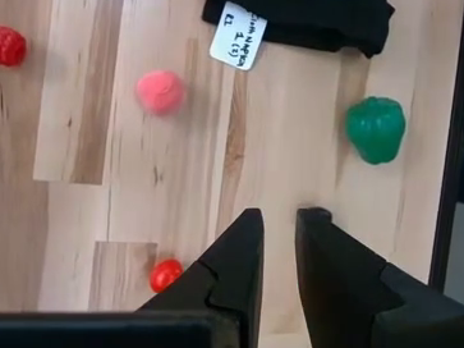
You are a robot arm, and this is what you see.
- Along the approach axis only, how far from the fingertips to the strawberry? Roughly is fine.
- 16 cm
- Is the strawberry leftwards compared to the claw? True or false?
- true
- As seen by the hand camera, should the hand move up or down to line up on the strawberry?
- up
